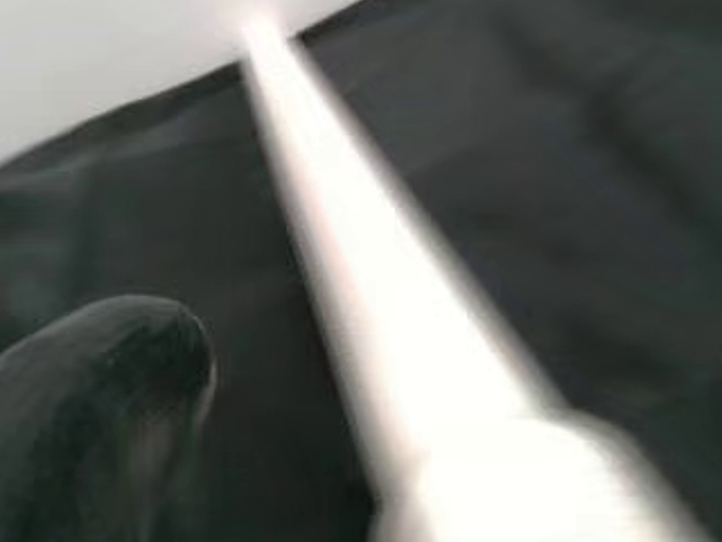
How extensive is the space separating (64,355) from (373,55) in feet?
0.99

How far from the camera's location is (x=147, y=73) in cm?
35.5

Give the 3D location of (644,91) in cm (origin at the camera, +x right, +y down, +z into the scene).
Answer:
(8.3, -5.2, 26.1)

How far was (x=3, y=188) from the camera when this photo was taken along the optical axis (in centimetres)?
37.5

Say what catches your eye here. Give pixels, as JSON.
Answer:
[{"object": "loose leg", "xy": [395, 335]}]

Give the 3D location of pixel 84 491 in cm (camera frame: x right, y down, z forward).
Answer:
(-2.1, 1.6, 7.0)

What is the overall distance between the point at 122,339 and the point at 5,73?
29.8cm

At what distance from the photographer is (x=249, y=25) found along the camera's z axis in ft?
1.16

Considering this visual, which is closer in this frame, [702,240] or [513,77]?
[702,240]

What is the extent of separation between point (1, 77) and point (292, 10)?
4.46 inches

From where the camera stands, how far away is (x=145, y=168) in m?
0.36

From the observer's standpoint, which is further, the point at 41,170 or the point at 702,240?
the point at 41,170

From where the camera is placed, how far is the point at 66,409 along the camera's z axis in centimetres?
7.2

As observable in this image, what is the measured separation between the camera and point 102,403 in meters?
0.08

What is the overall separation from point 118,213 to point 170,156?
0.115 ft

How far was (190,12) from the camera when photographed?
0.35m

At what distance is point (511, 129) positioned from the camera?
279 millimetres
